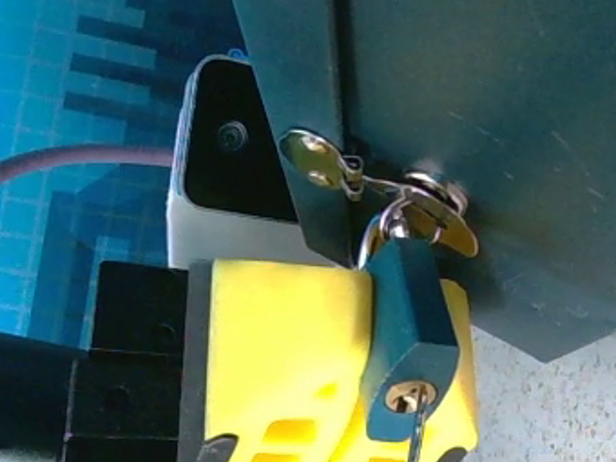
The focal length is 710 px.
Assess if the spot at pixel 455,75 is at a larger distance from the camera than the brass-coloured fitting @ 426,216. True or false?
False.
Between the spot at pixel 187,19 and the spot at pixel 497,11, which is further from where the shot was taken?
spot at pixel 187,19
Please identify which of the spot at pixel 265,33 and the spot at pixel 227,78 is nearest the camera.
spot at pixel 265,33
Between the spot at pixel 227,78 and the brass-coloured fitting @ 426,216, how far is it, in centimeters? Leave out the unit.
10
How far off is the spot at pixel 497,11 from the spot at pixel 312,381, in centimeters? Leave out the unit.
7
Give the 3D distance separating the spot at pixel 497,180 and the spot at pixel 265,33. (in centimeters) Leave out the unit.
4
